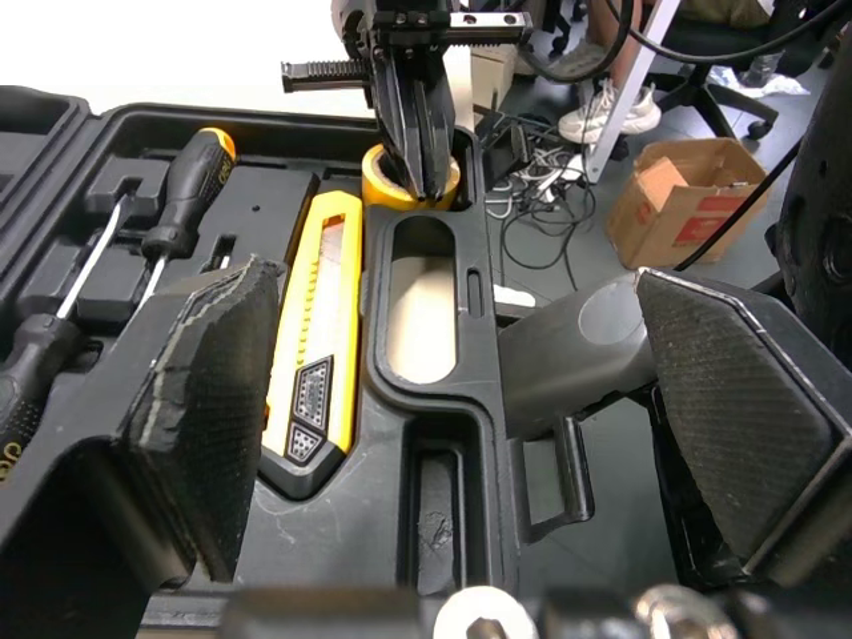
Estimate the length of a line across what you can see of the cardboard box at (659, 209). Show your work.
True size ≈ 37.9 cm
Edges: (617, 252), (730, 139)
Size in pixels = √((730 − 617)² + (252 − 139)²) = 160 px
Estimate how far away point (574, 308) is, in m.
0.413
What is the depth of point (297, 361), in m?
0.189
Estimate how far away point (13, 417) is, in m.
0.176
